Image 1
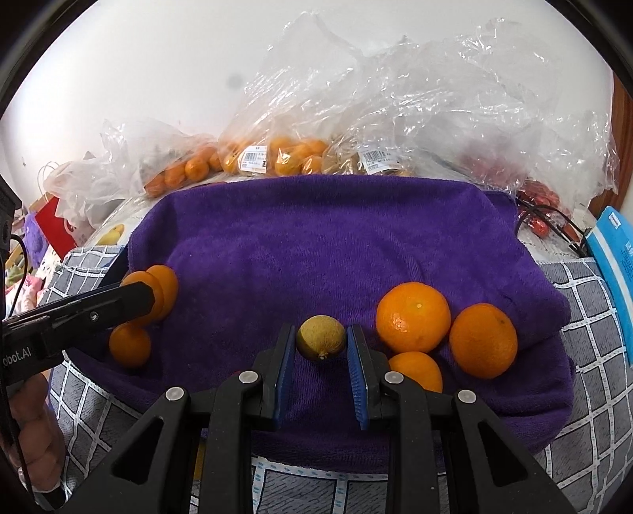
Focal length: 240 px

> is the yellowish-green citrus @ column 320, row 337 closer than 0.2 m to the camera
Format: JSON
{"result": true}
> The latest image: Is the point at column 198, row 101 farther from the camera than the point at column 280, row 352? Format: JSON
{"result": true}
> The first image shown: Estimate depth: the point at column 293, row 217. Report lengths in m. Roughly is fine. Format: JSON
{"result_m": 0.22}
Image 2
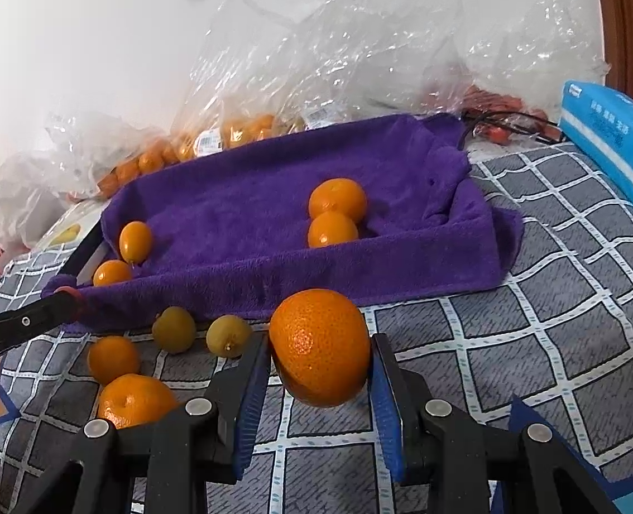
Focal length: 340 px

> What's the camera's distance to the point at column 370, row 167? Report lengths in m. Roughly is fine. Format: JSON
{"result_m": 0.31}
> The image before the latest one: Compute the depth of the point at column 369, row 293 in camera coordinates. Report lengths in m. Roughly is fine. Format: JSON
{"result_m": 0.15}
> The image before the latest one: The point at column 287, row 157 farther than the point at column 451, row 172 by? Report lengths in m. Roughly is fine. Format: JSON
{"result_m": 0.04}
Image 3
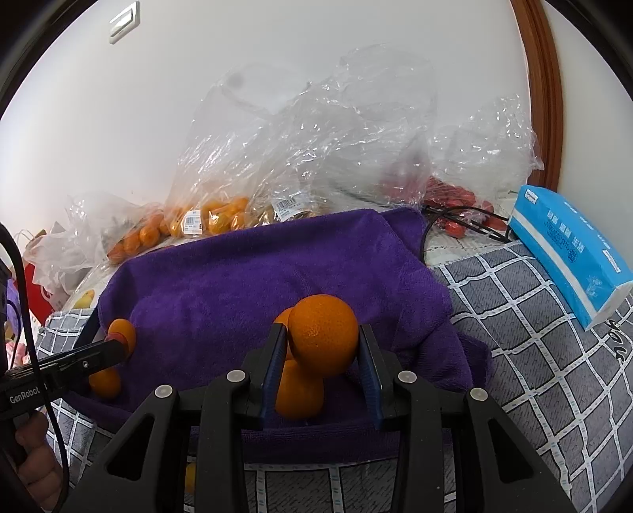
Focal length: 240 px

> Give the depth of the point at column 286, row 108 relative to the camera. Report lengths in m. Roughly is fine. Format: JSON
{"result_m": 0.30}
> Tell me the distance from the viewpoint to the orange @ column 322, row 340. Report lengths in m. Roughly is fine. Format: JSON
{"result_m": 0.10}
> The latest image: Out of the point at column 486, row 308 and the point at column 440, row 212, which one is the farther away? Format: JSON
{"result": "point at column 440, row 212"}
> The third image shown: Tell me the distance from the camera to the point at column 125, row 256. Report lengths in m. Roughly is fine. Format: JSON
{"result_m": 0.34}
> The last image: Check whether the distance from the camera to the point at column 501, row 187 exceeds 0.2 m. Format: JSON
{"result": true}
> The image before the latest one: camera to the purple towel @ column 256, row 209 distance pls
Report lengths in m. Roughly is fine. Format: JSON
{"result_m": 0.29}
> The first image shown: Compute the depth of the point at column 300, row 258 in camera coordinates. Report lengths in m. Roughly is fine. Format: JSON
{"result_m": 0.18}
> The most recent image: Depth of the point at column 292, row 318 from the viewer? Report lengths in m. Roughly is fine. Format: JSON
{"result_m": 0.11}
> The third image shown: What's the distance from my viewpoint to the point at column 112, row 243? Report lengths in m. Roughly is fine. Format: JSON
{"result_m": 0.30}
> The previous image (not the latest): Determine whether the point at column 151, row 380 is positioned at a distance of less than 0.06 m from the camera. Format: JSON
{"result": false}
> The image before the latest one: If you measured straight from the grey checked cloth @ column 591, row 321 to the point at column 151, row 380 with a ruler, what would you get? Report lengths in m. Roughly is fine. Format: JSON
{"result_m": 0.22}
